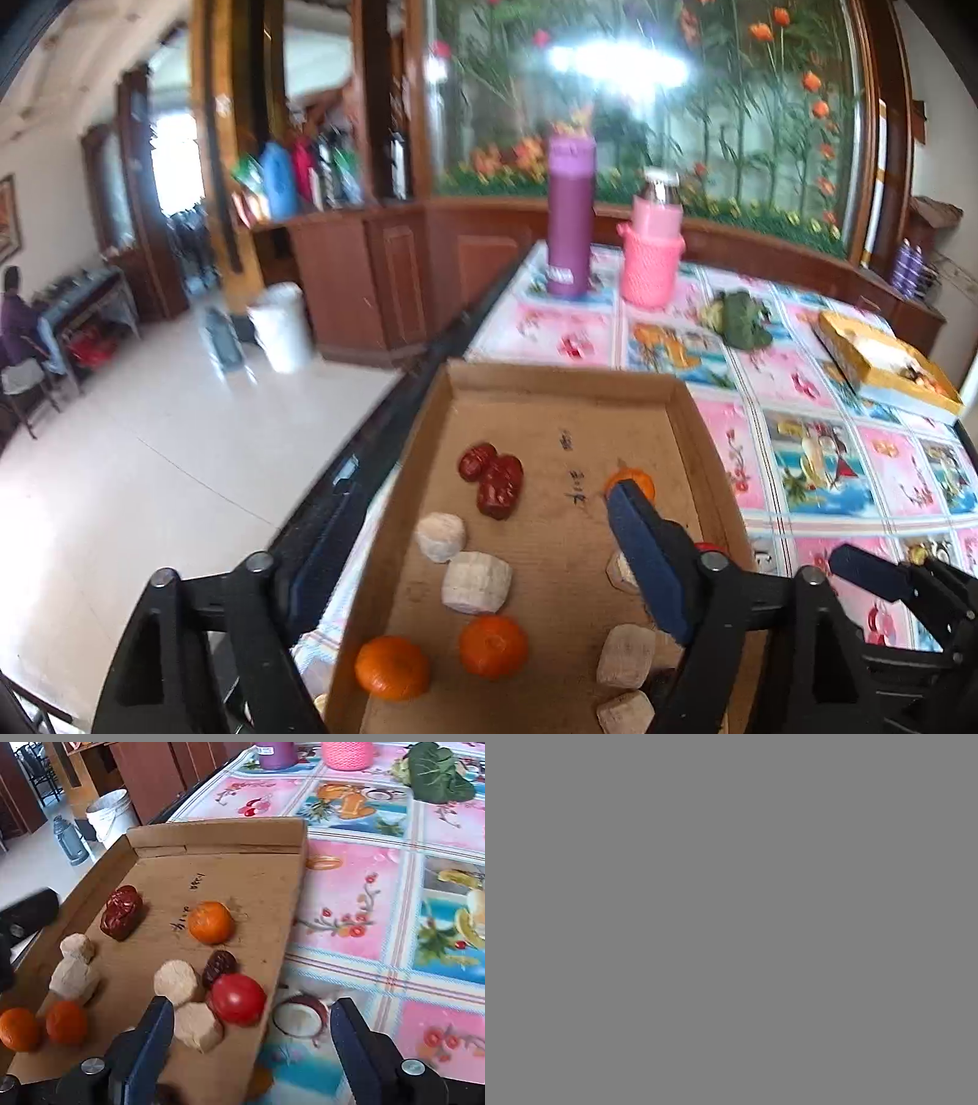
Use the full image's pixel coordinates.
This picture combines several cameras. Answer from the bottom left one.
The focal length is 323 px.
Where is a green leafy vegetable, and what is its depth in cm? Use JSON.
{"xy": [437, 772], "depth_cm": 31.1}
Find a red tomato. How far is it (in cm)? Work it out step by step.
Position in the image: (237, 998)
Edges: (210, 990), (264, 1008)
Apparent size = √((264 − 210)² + (1008 − 990)²) = 57 px
Real size ≈ 3.3 cm
Depth = focal length × real size ÷ apparent size = 323 × 3.3 ÷ 57 = 18.7 cm
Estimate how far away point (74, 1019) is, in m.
0.187
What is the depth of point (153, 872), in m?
0.322
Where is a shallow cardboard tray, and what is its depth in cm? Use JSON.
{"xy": [214, 829], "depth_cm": 30.1}
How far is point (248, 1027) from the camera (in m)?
0.185
